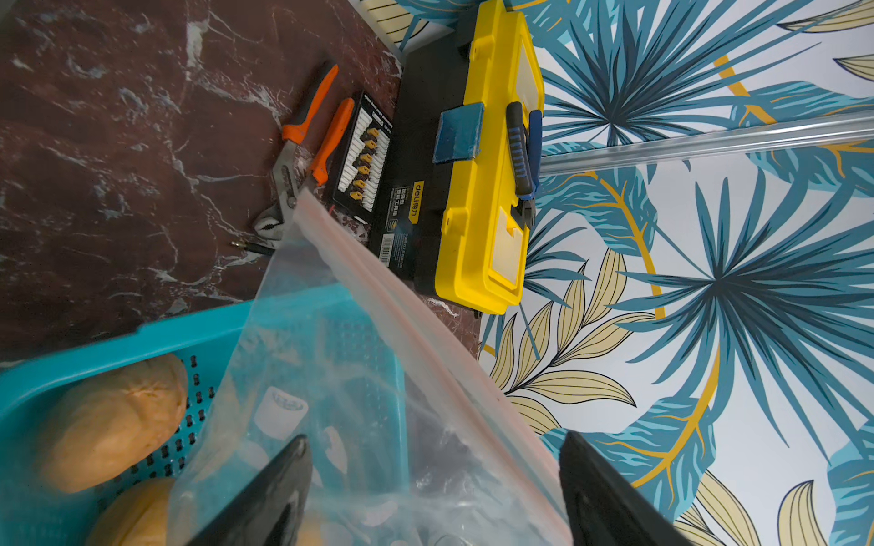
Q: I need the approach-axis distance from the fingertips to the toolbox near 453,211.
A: 0.269 m
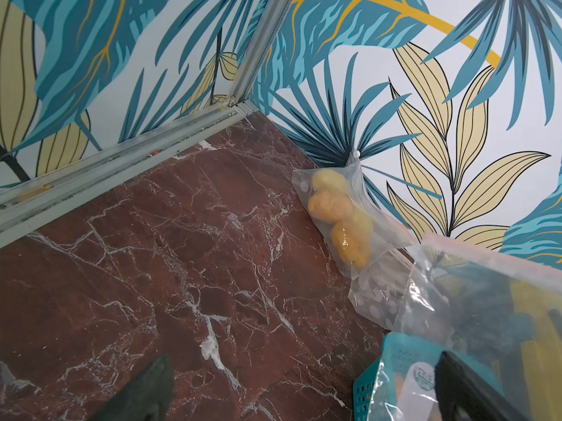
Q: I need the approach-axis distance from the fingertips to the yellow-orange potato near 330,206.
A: 0.412 m
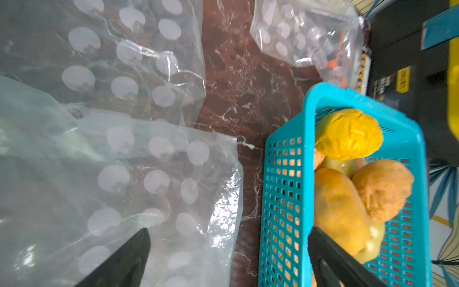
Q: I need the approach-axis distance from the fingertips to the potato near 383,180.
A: 0.094 m
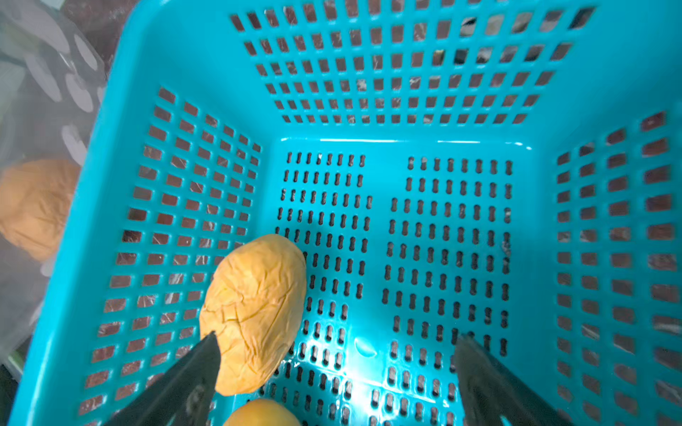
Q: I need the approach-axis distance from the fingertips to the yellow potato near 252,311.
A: 0.032 m
